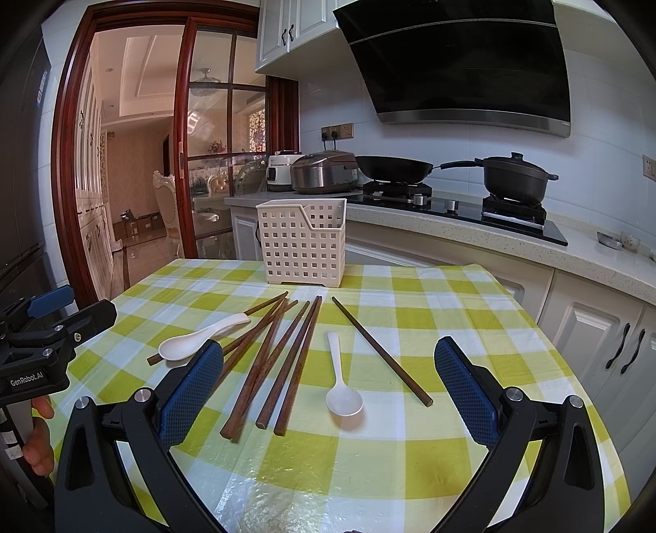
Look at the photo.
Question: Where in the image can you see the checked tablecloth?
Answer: [410, 451]

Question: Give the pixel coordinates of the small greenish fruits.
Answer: Small greenish fruits not found.

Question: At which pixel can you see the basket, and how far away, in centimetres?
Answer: [301, 242], 42.1 centimetres

